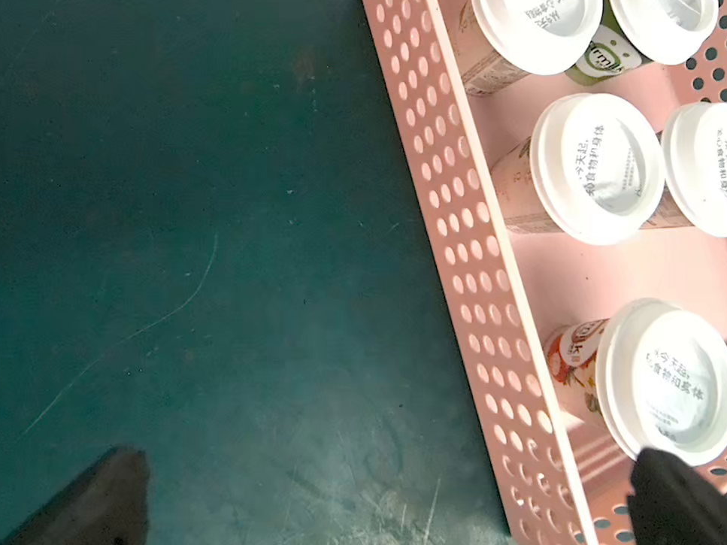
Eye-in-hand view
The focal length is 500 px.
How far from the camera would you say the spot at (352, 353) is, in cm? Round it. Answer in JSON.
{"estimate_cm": 27}
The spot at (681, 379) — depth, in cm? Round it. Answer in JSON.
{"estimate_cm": 24}
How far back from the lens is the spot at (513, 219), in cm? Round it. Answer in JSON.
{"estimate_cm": 28}
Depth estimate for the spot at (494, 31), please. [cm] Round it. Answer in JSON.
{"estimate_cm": 23}
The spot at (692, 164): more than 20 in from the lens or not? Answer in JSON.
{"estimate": false}
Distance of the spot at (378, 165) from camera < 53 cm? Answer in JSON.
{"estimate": true}
